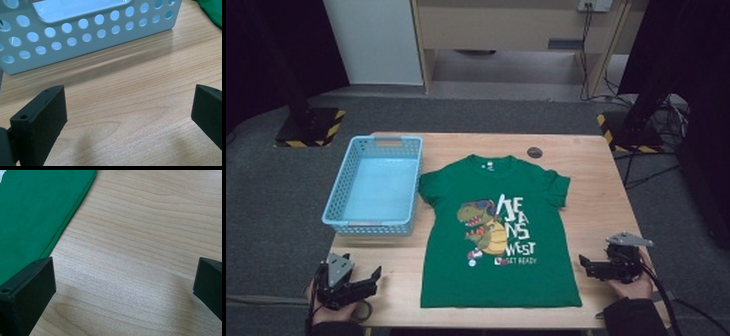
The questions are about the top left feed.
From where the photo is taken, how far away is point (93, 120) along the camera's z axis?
0.127 meters

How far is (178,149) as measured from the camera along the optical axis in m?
0.108

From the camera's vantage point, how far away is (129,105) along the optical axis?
132 mm

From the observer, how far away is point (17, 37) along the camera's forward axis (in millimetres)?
133

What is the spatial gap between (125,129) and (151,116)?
23 millimetres

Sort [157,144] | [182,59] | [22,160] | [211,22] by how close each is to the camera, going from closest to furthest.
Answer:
[22,160], [157,144], [182,59], [211,22]

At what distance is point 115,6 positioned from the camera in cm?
14.0

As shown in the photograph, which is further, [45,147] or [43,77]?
[43,77]

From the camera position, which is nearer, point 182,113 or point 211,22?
point 182,113

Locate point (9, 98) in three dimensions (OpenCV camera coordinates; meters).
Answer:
(-0.096, 0.015, 0.148)

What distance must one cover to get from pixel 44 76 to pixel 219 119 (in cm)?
15.0

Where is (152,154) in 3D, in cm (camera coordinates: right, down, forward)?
(2.8, 5.0, 10.7)

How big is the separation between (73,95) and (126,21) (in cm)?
8.9

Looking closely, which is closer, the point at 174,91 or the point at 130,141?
the point at 130,141

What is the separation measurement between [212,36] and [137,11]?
0.092 meters

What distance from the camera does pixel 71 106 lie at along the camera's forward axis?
0.448ft

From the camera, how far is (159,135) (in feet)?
0.376

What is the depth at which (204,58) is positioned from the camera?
6.08 inches

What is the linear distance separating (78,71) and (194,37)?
5.27 inches

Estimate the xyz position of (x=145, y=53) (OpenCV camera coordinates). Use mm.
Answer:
(37, -31, 166)

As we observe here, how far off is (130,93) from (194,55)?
3.15 inches

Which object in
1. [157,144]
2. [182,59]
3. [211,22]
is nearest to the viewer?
[157,144]

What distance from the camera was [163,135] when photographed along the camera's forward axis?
0.114 m
